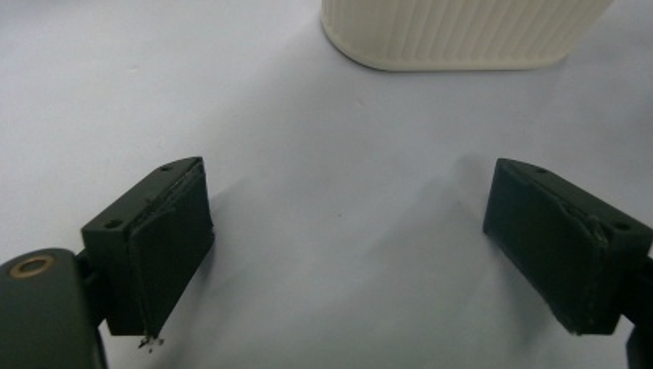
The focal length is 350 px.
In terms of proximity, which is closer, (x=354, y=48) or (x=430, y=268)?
(x=430, y=268)

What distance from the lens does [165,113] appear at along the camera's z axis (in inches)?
4.64

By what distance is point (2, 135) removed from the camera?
11.3 centimetres

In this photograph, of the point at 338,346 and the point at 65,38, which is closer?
the point at 338,346

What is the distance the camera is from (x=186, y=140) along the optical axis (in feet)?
0.373

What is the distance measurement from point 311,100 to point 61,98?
0.088 metres

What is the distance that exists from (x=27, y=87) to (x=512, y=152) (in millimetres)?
170

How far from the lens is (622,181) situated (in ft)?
0.361

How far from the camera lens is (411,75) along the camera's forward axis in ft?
0.417

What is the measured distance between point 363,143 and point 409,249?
38 mm

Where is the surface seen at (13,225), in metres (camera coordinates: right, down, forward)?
(-0.092, 0.012, 0.101)

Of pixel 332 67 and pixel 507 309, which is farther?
pixel 332 67

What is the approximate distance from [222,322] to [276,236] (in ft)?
0.088

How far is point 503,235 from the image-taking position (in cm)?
8.7

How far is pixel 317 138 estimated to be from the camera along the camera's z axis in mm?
115

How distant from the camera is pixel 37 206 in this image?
10.3 cm

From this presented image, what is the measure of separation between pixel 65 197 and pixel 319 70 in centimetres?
9.3

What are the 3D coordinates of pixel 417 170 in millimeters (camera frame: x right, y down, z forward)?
(29, -5, 111)

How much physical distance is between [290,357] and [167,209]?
49 millimetres

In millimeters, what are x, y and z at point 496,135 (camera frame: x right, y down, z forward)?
(58, -17, 117)

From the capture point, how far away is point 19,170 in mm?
108
